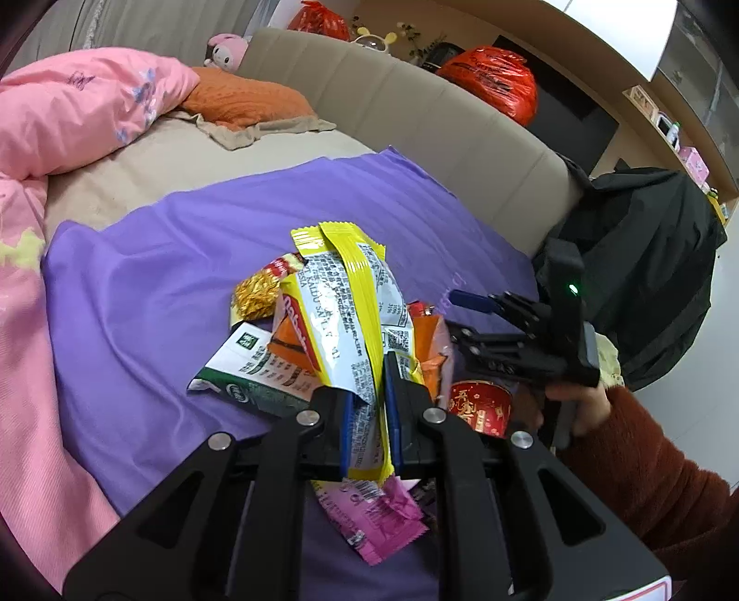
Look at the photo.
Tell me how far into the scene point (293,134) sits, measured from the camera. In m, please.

about 0.652 m

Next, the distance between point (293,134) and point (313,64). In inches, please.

about 17.7 in

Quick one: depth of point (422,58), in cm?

about 106.1 cm

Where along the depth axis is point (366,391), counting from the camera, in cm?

about 9.9 cm

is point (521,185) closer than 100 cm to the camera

yep

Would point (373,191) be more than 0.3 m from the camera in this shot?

yep

